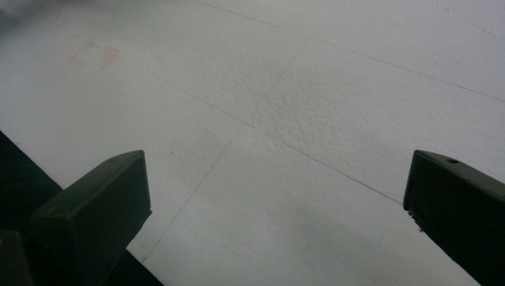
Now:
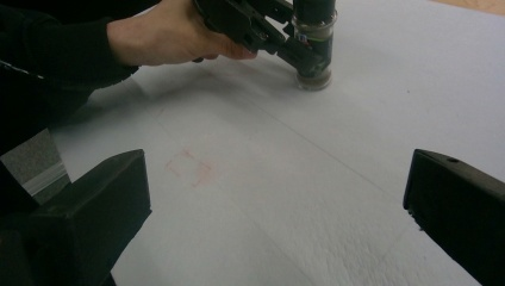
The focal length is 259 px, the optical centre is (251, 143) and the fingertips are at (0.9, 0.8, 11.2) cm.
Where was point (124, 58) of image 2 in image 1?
out of view
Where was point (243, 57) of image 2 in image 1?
out of view
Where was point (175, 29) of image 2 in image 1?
out of view
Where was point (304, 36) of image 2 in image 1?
out of view
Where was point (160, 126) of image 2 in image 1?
[60, 29]
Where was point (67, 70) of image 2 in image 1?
out of view
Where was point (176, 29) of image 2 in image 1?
out of view
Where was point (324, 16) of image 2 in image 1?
out of view
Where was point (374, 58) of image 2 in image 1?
out of view
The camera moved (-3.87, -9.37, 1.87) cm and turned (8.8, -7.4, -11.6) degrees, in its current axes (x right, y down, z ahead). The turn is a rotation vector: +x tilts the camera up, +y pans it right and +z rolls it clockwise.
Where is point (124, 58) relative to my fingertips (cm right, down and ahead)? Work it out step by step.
Same point in image 1: out of view, so can't triangulate
Depth by eye ≈ 26.9 cm
Right of the camera = (x − centre x) × depth / focal length = (124 − 251) × 26.9 / 259 = -13.2 cm
Down from the camera = (y − centre y) × depth / focal length = (58 − 143) × 26.9 / 259 = -8.8 cm
Offset = (right, down, depth) − fingertips = (-13.2, -8.8, 26.9) − (0.9, 0.8, 11.2) = (-14.1, -9.6, 15.7) cm
Would the fingertips close on that exact spot? no
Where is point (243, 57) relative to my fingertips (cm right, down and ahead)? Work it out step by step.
Same point in image 1: out of view, so can't triangulate
Depth by eye ≈ 26.3 cm
Right of the camera = (x − centre x) × depth / focal length = (243 − 251) × 26.3 / 259 = -0.8 cm
Down from the camera = (y − centre y) × depth / focal length = (57 − 143) × 26.3 / 259 = -8.7 cm
Offset = (right, down, depth) − fingertips = (-0.8, -8.7, 26.3) − (0.9, 0.8, 11.2) = (-1.7, -9.5, 15.1) cm
Would the fingertips close on that exact spot? no
